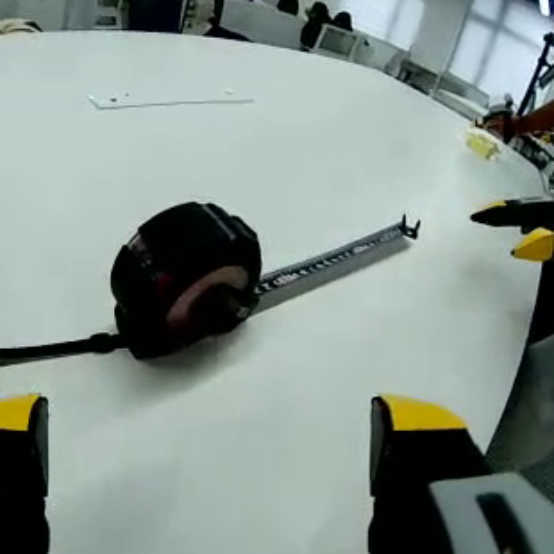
[request] Do you know how wide the case at pixel x=186, y=279 is? Measure in mm.
[reply] 85
[request] How do the blade at pixel x=336, y=256 and the case at pixel x=186, y=279 compare, which is closer to the camera?
[reply] case
